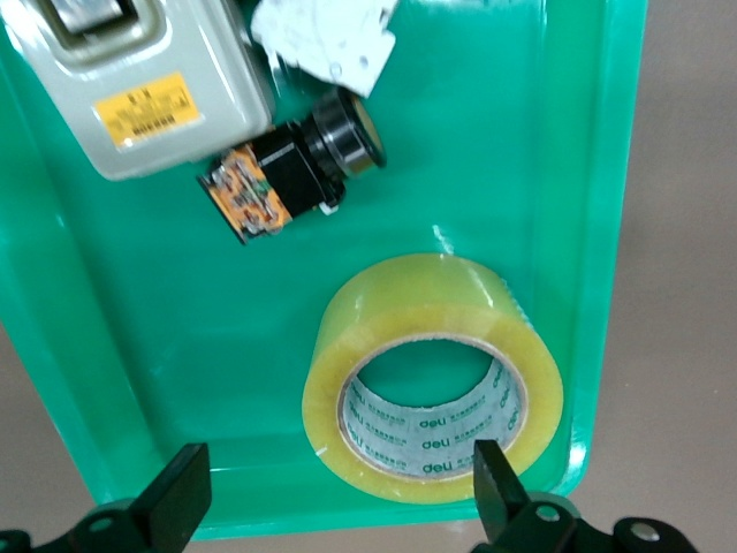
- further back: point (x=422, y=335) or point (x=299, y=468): point (x=299, y=468)
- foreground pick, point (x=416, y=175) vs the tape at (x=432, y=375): point (x=416, y=175)
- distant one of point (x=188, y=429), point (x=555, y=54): point (x=188, y=429)
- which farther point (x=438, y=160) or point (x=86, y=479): point (x=86, y=479)
